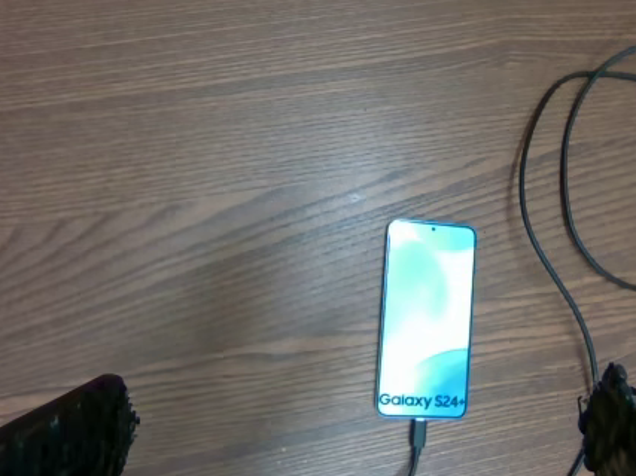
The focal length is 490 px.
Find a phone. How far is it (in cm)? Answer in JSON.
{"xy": [423, 359], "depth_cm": 39.1}
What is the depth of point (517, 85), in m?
0.43
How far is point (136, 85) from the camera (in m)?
0.38
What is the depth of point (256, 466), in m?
0.37
